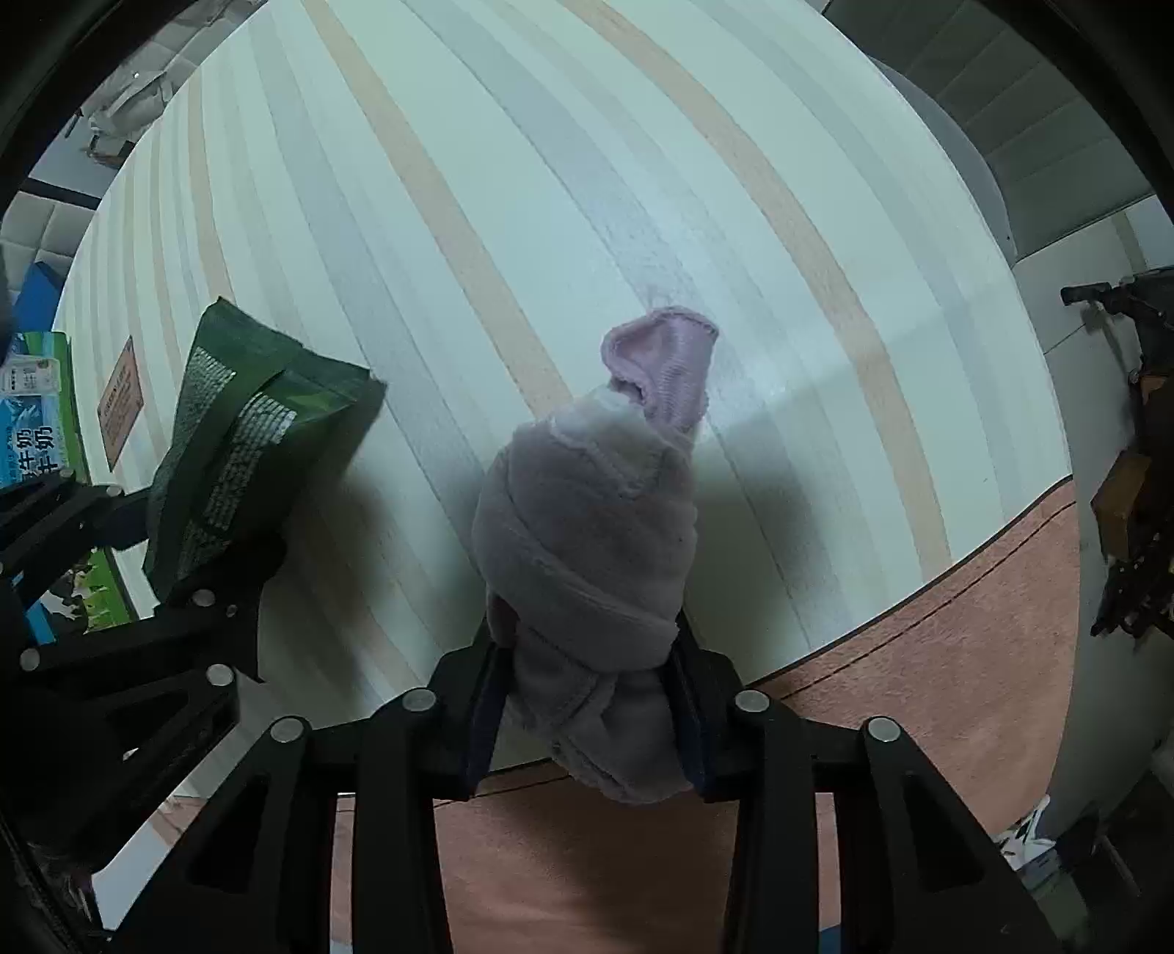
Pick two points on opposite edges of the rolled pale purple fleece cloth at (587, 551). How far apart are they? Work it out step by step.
Real size ≈ 4.5 cm
Endpoints: (472, 545), (694, 558)
Size in pixels = √((694 - 472)² + (558 - 545)²) = 222 px
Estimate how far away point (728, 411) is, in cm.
9.9
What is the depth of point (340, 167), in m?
0.099
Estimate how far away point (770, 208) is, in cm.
8.7
